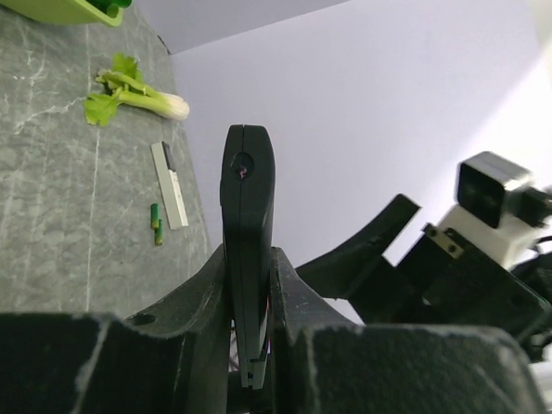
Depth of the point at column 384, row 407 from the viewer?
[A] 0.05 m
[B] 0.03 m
B

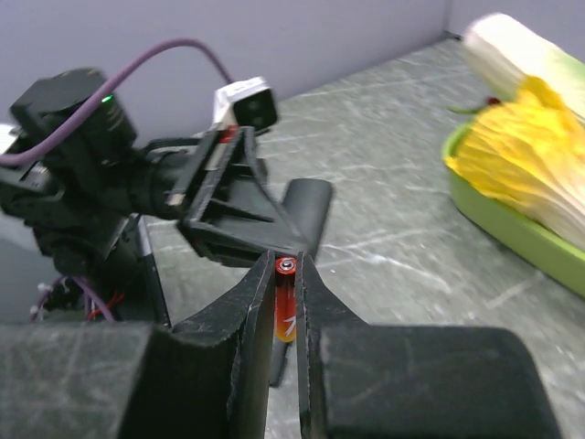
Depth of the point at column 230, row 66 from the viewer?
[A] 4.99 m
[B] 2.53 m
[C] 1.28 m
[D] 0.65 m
D

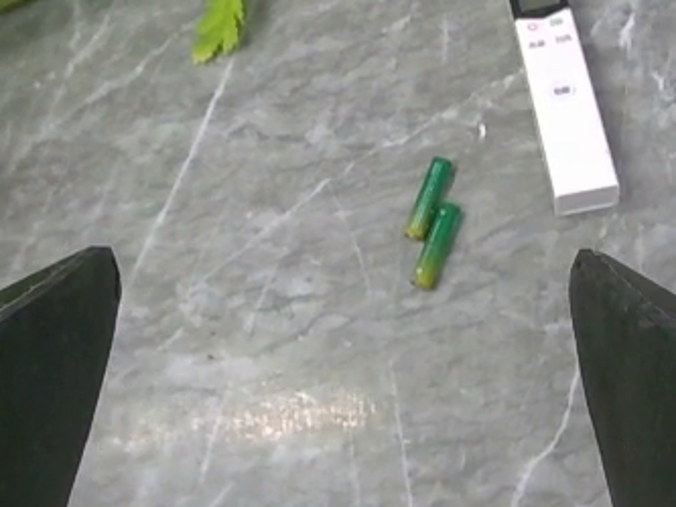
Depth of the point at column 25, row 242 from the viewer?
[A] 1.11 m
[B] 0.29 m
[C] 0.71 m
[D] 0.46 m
D

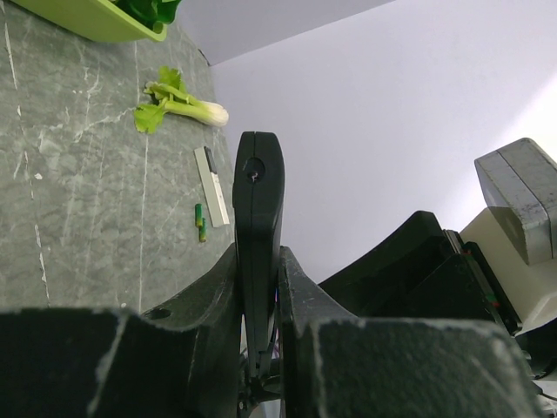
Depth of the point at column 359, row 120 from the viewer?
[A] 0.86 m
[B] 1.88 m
A

